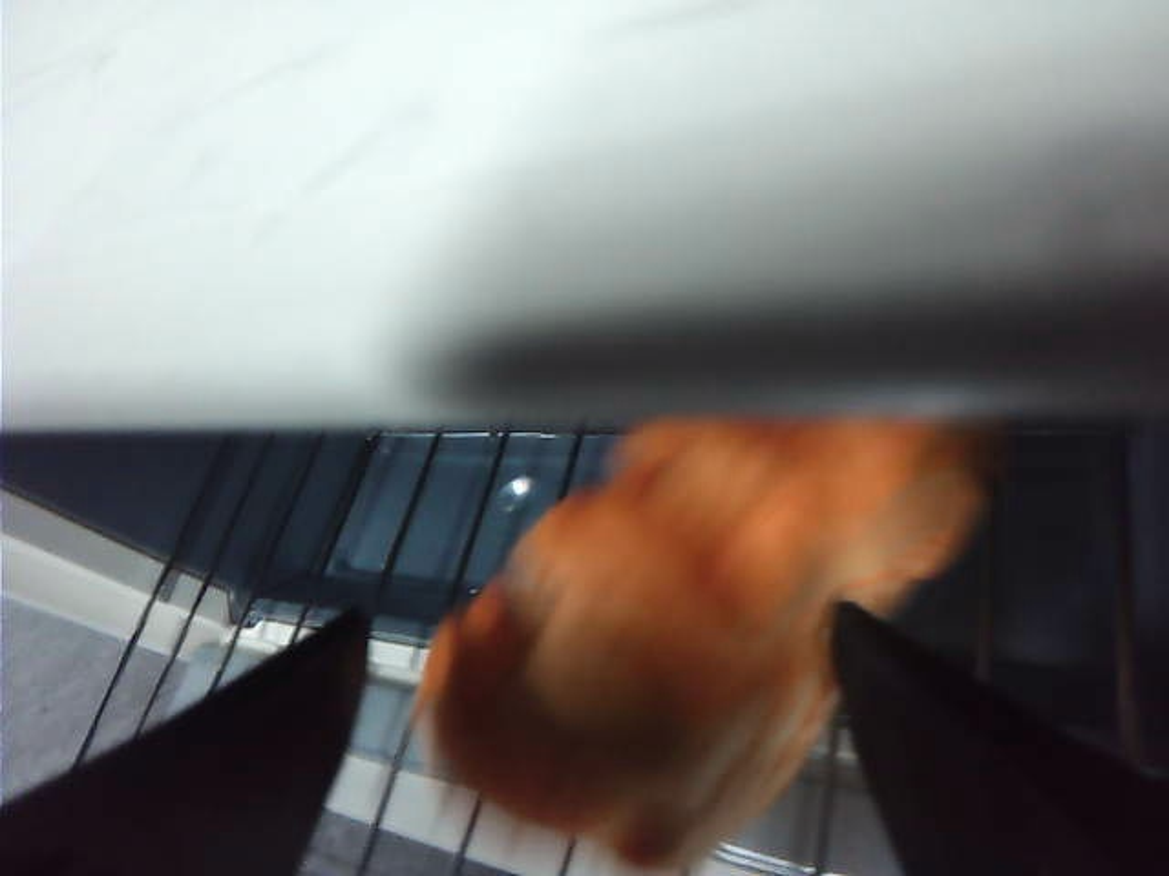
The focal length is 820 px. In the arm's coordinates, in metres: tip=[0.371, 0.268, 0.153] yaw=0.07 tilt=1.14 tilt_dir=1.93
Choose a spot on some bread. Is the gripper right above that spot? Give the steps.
Bread: at (696, 619)
Where the gripper would land: (605, 633)
Offset right in the image ~ 0.016 m
Offset up in the image ~ -0.003 m
Image right, in the arm's axes = (cos(yaw), sin(yaw)) = (cos(0.07), sin(0.07)) = (0.998, 0.070)
Image up, in the arm's axes = (-sin(yaw), cos(yaw)) = (-0.070, 0.998)
Move = offset right * image right + offset up * image up = 0.016 * (0.998, 0.070) + (-0.003) * (-0.070, 0.998) = (0.016, -0.002) m
New position = tip + move = (0.371, 0.268) + (0.016, -0.002) = (0.387, 0.266) m
Distance to move = sqrt(0.016**2 + (-0.002)**2) = 0.016 m
Lined up (within 0.02 m)? 0.016 < 0.02, so yes
